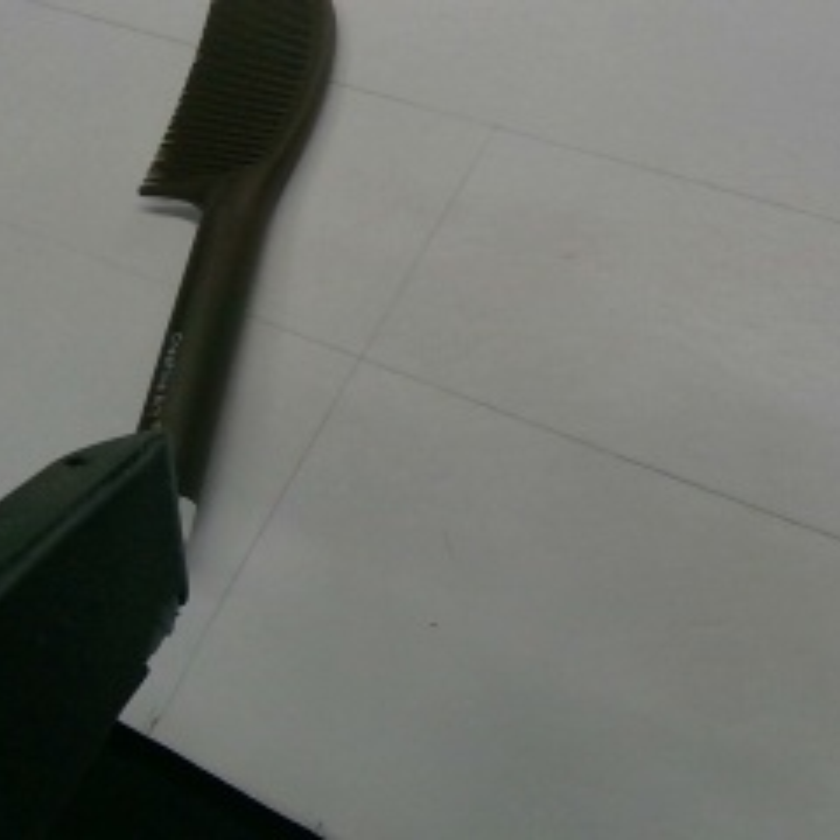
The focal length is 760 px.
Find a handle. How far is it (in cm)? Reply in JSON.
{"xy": [190, 372], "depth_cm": 19.8}
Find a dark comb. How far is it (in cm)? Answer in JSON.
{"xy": [264, 61], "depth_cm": 26.2}
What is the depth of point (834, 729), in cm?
16.8
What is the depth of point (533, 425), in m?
0.20
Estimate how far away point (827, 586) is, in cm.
18.0
